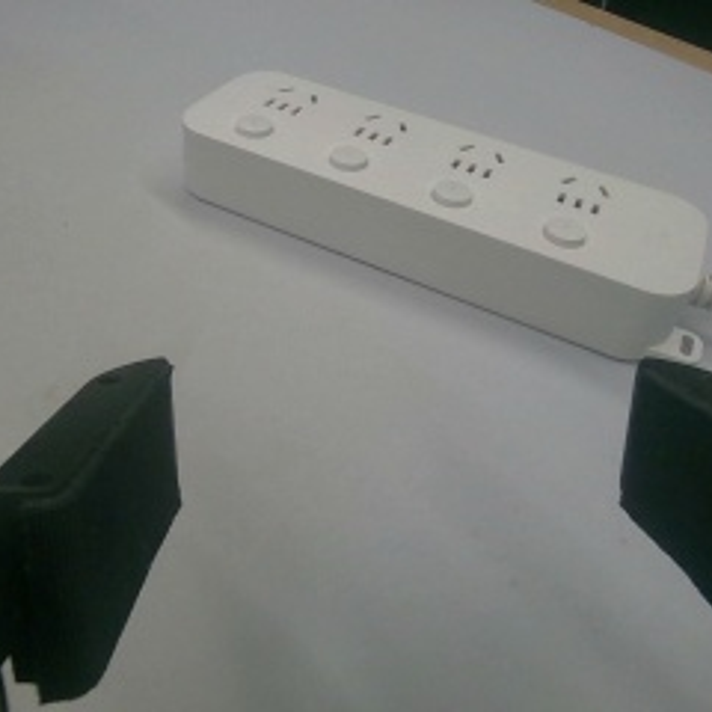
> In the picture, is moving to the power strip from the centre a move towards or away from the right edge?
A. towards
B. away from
A
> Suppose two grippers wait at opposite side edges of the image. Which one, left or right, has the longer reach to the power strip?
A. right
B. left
B
